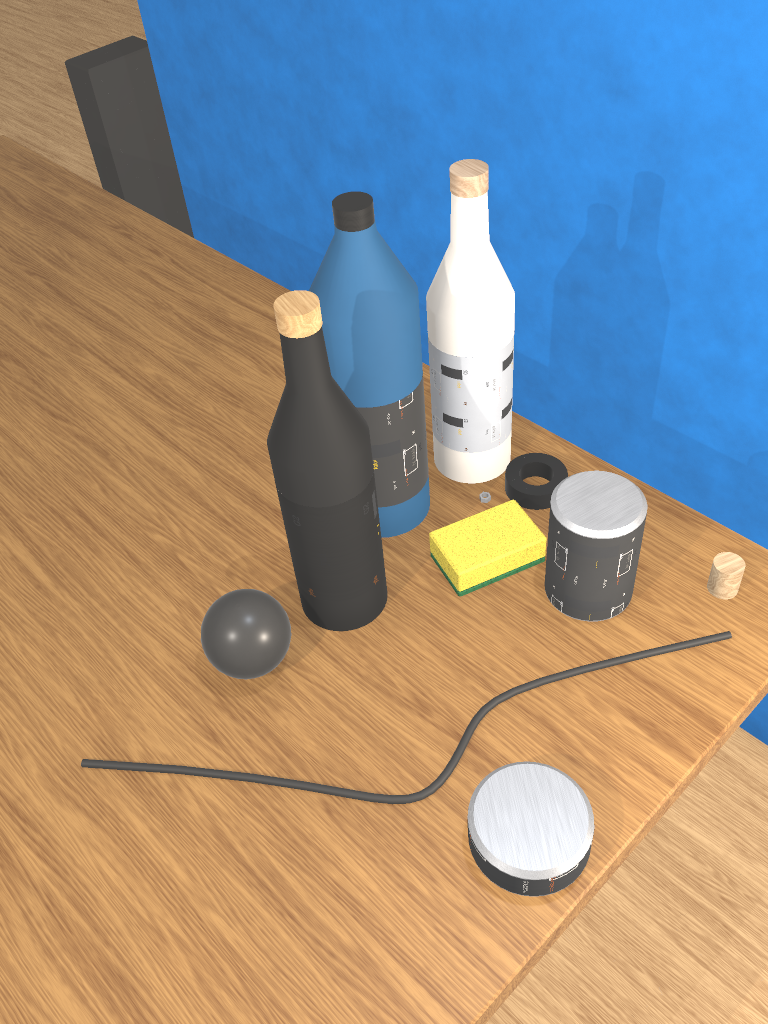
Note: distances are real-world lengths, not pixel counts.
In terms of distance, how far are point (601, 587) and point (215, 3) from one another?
3.976 feet

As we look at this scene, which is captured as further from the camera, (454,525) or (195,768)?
(454,525)

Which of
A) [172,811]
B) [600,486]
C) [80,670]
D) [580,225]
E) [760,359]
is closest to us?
[172,811]

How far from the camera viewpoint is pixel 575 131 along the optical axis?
1128 millimetres

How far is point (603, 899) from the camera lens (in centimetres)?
135.6

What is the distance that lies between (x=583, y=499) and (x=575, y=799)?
0.745 feet

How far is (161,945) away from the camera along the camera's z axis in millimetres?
634

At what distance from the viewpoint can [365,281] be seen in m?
0.703

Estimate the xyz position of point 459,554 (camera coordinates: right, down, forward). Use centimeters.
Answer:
(6.5, 3.6, 81.6)

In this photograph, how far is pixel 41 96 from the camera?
360.8cm

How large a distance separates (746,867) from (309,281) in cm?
120.1

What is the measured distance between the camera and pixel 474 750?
718 millimetres

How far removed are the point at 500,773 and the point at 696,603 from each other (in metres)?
0.249

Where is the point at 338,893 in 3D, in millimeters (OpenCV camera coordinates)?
(-31, 261, 650)

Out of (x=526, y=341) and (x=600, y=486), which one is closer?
(x=600, y=486)

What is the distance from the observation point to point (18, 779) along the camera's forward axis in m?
0.730

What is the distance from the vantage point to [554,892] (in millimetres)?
634
